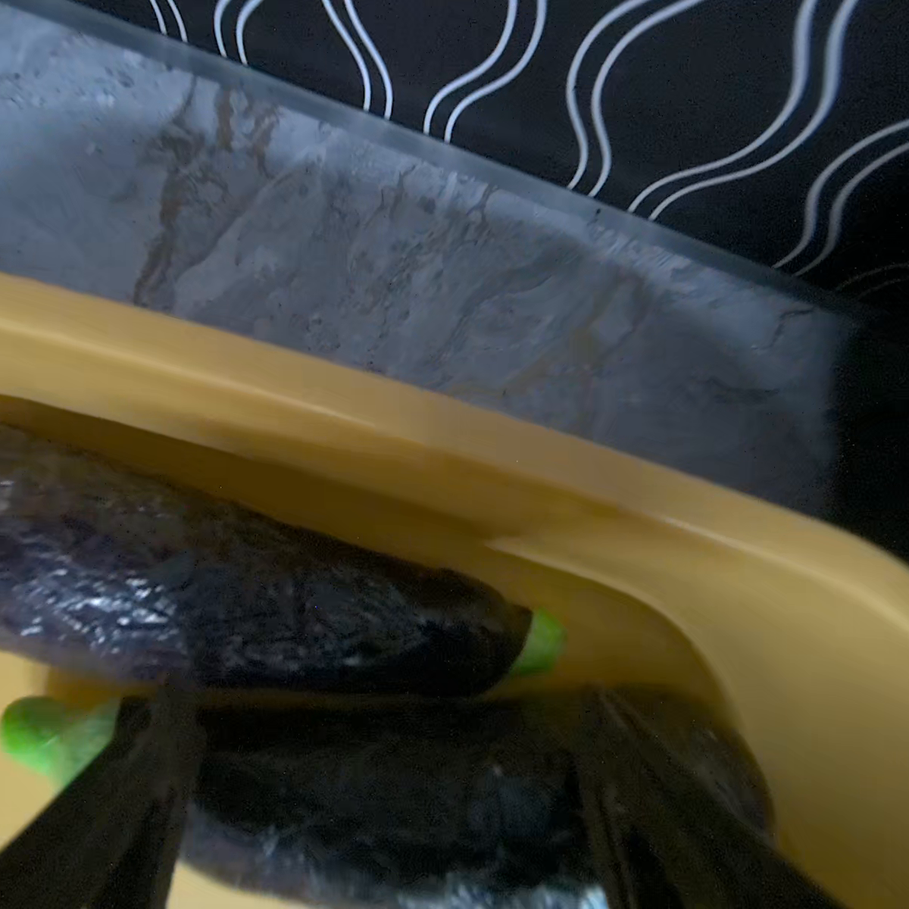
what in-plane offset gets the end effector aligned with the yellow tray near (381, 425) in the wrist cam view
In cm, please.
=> Left: 0.1 centimeters / up: 5.6 centimeters.
